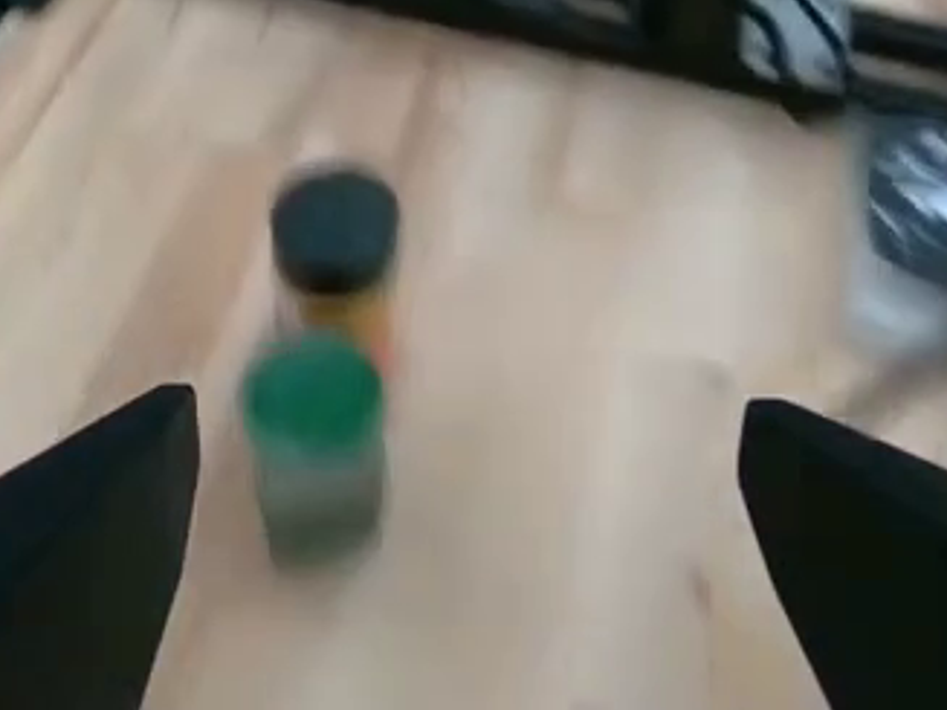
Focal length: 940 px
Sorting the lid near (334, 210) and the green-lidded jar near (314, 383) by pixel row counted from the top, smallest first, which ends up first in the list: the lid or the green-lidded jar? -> The lid
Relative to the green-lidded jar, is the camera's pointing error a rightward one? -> Yes
